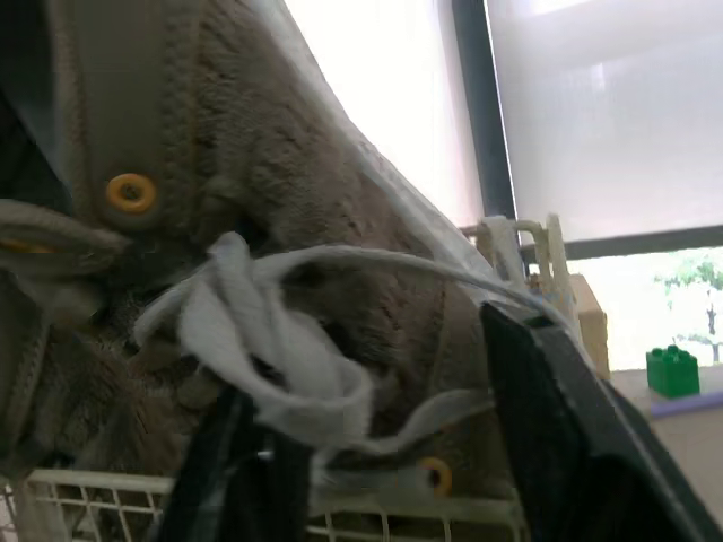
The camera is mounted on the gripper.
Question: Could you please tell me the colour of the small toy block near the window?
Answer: Green

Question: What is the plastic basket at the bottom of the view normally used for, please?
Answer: It is normally used for holding and carrying items such as laundry or other household things.

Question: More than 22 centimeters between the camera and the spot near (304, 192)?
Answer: nope

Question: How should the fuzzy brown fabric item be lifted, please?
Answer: Please grip a thick fold of the fabric firmly and lift slowly, making sure the loose pale strap doesn't snag.

